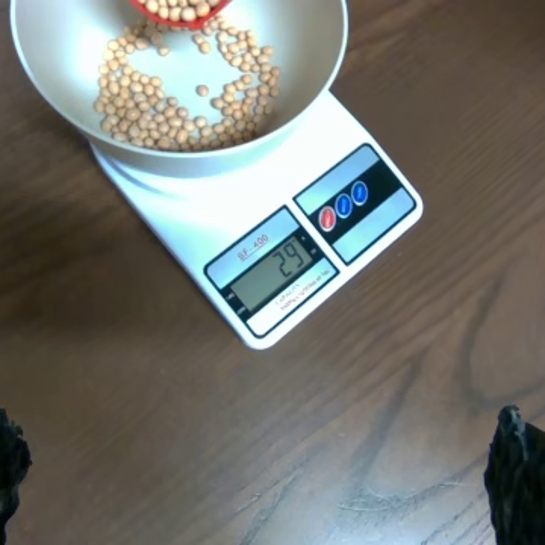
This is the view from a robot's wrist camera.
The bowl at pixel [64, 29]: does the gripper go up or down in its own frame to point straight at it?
up
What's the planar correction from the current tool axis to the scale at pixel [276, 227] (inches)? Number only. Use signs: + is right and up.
(0.4, -1.4)
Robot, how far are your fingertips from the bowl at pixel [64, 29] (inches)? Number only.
10.5
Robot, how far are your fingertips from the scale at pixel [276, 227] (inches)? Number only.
8.6
